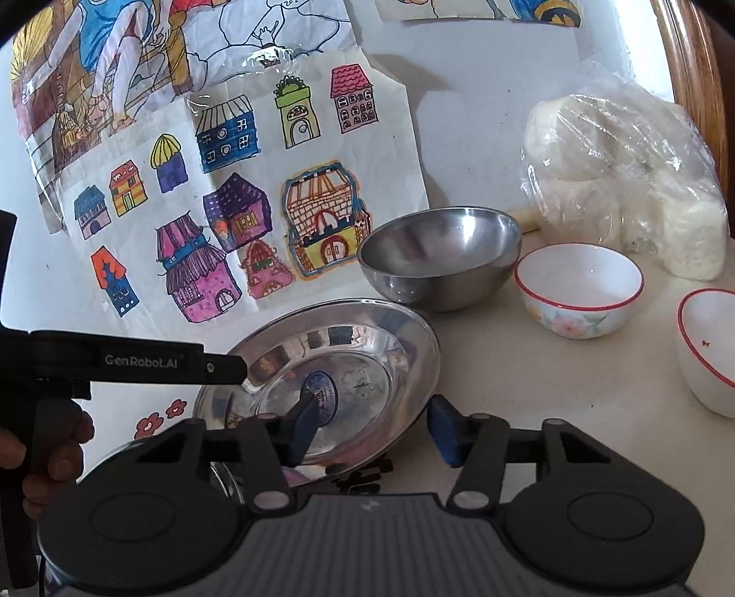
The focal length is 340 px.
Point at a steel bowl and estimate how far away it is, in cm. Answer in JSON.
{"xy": [441, 257], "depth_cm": 27.9}
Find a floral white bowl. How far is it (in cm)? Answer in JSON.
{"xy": [579, 290], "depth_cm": 21.8}
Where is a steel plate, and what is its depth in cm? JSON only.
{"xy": [331, 368], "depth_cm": 20.0}
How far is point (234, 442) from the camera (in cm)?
8.2
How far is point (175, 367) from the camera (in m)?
0.15
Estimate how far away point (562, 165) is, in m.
0.22
